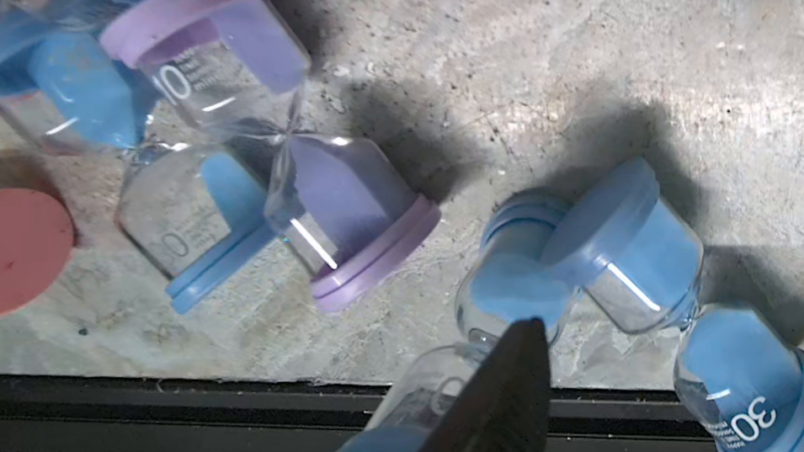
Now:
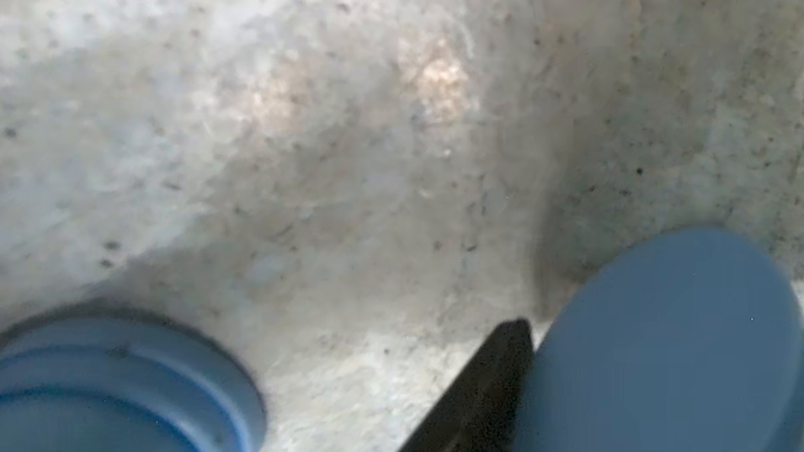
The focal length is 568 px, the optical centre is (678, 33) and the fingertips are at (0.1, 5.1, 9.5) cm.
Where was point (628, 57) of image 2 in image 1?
[723, 52]
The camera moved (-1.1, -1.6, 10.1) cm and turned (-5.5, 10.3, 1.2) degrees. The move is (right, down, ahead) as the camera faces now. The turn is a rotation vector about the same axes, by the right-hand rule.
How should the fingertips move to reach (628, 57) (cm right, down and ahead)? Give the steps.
In image 1: (723, 52)
Lens distortion: small
Corrected for the turn = (723, 52) rotated by (5.5, -10.3, -1.2) degrees = (620, -3)
Disparity in y = -3 - 57 = -60 px
Pixels from centre = -3 - 33 = -36 px
Depth = (focal length * move down - pixels from centre * move ahead) / disparity = (568 * (-1.6) - (-36) * 10.1) / (-60) = (-908.8 - (-363.6)) / (-60) = -545.2 / (-60) = 9.1 cm
Right of the camera = (x - centre x) * depth / focal length = (628 - 678) * 9.1 / 568 = -0.8 cm
Down from the camera = (y - centre y) * depth / focal length = (57 - 33) * 9.1 / 568 = 0.4 cm
Offset = (right, down, depth) - fingertips = (-0.8, 0.4, 9.1) - (0.1, 5.1, 9.5) = (-0.9, -4.7, -0.4) cm
Would closing now pinch that exact spot? no
